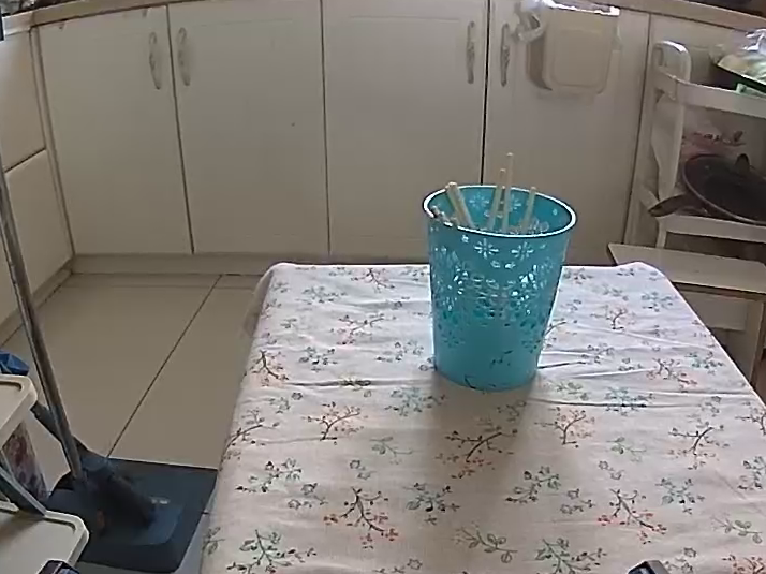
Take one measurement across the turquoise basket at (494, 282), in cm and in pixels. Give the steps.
Actual size ≈ 11.1 cm
Opposite edges: (432, 289), (556, 293)
Apparent size = √((556 - 432)² + (293 - 289)²) = 124 px
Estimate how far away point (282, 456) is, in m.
0.53
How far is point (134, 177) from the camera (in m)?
1.62
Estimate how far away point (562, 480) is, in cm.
50.3
